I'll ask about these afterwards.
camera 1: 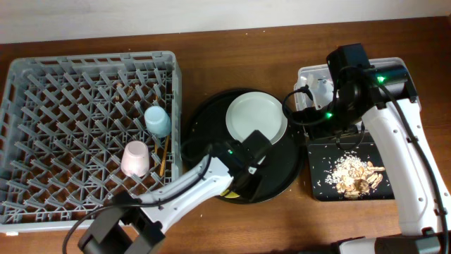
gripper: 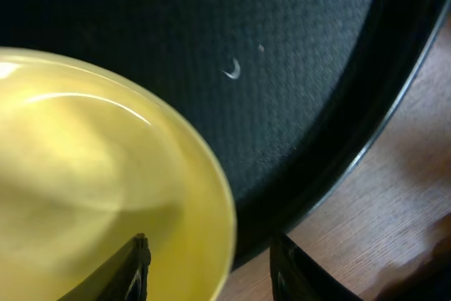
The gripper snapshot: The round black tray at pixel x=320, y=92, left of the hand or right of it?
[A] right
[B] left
[A] right
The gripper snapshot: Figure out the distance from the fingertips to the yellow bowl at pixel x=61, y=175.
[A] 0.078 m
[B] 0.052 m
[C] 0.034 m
[A] 0.078 m
